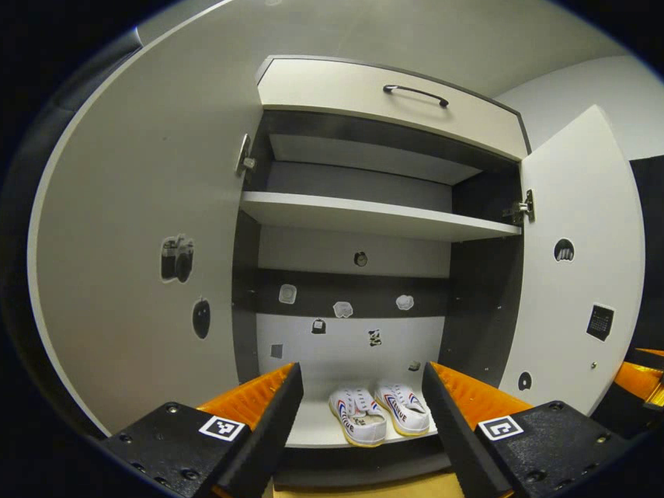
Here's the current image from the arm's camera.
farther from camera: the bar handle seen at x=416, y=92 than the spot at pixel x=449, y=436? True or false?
true
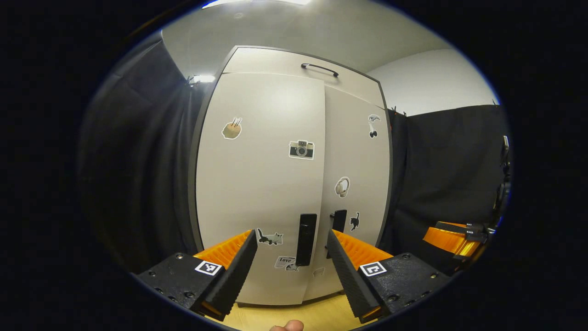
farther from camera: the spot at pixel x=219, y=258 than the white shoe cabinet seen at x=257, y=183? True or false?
false
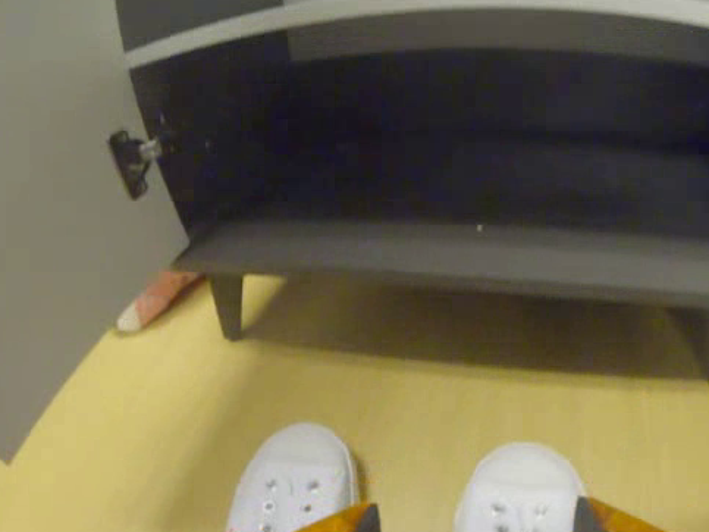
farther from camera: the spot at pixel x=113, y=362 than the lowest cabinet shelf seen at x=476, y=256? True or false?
true
